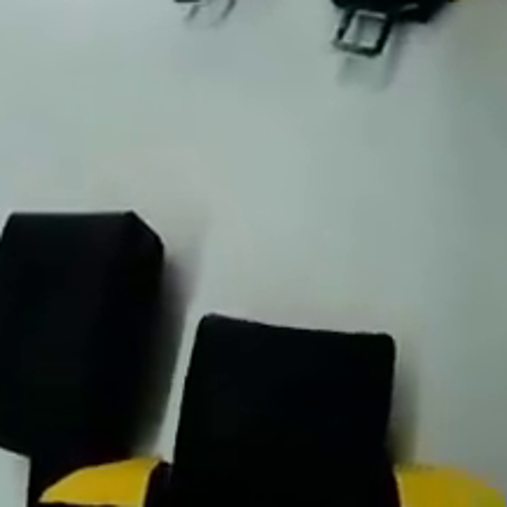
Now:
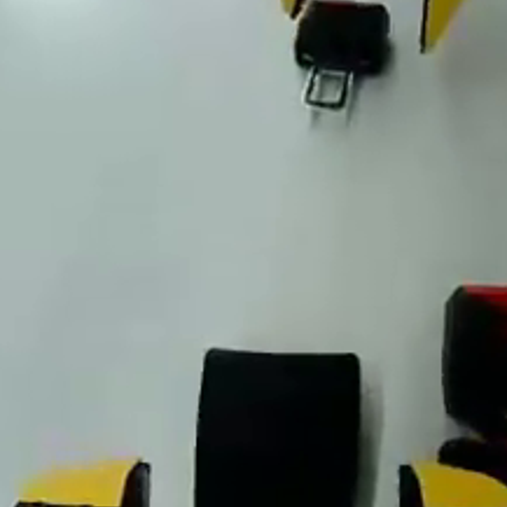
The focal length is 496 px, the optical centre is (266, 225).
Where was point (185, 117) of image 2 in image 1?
[79, 25]
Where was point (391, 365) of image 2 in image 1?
[217, 235]
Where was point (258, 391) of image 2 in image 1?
[45, 238]
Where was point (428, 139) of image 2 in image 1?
[305, 22]
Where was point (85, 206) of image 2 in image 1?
out of view
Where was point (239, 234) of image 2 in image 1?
[98, 118]
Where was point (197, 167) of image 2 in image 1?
[78, 65]
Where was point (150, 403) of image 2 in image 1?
hidden
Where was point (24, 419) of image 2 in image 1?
out of view
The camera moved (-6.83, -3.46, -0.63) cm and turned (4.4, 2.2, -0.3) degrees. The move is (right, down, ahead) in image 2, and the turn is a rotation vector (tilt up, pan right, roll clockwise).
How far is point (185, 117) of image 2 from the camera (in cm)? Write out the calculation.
In image 1: (79, 25)
Lens distortion: too large to triangulate
Estimated depth ≈ 25.0 cm
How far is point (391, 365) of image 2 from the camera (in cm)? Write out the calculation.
In image 1: (217, 235)
Lens distortion: too large to triangulate
Estimated depth ≈ 17.1 cm
